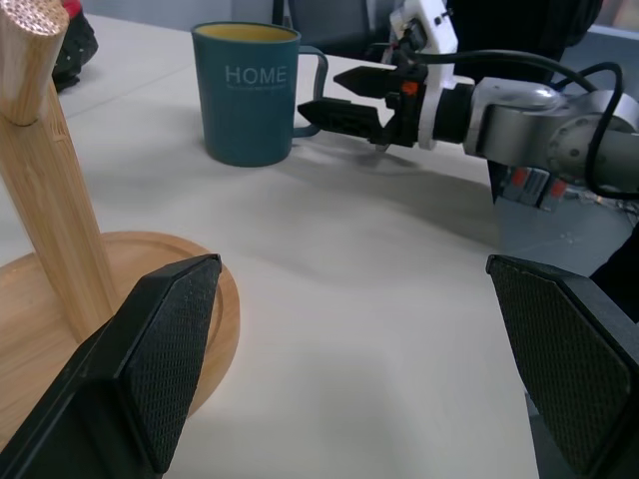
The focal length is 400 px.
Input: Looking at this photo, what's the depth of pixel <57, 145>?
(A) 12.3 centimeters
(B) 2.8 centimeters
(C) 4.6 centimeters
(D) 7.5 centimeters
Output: A
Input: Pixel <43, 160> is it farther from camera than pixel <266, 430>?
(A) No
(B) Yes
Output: A
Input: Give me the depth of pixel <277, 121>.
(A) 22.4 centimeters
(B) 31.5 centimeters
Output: B
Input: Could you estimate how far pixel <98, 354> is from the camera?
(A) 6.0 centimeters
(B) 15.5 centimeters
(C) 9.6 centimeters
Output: A
